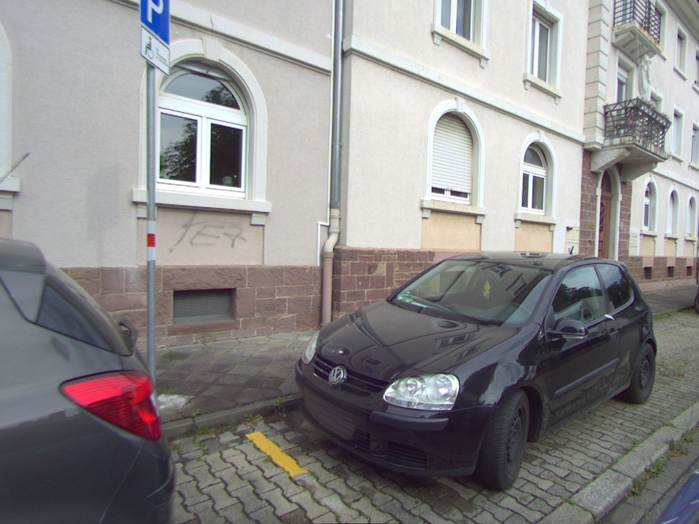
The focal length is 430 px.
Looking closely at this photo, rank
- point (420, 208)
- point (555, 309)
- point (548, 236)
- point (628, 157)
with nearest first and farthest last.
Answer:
point (555, 309)
point (420, 208)
point (548, 236)
point (628, 157)

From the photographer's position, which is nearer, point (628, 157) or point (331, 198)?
point (331, 198)

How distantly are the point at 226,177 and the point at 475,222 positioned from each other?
499 centimetres

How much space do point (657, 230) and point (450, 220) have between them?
36.8ft

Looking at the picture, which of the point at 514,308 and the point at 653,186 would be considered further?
the point at 653,186

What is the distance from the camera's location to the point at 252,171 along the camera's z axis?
583cm

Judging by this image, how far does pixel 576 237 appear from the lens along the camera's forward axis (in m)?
11.3

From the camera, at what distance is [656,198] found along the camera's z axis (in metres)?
15.2

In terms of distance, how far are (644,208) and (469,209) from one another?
9.69m

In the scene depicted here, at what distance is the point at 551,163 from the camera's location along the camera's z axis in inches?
410

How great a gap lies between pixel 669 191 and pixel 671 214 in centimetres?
120

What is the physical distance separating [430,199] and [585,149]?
20.9 feet

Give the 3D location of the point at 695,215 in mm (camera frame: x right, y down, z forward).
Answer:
(15040, -1924, 18510)

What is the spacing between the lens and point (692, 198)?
1764 cm

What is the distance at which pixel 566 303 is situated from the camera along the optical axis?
3.97 metres

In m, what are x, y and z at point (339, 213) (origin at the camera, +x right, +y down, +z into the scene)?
(-0.16, -0.71, 6.61)

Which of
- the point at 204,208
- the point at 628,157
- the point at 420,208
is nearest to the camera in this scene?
the point at 204,208

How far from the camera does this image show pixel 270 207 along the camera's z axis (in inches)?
235

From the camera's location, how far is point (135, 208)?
4.98m

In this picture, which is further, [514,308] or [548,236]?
[548,236]

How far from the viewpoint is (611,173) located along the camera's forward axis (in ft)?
42.1

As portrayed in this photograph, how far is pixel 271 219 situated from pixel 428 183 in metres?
2.98

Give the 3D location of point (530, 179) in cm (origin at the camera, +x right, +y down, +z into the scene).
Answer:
(420, -185, 997)
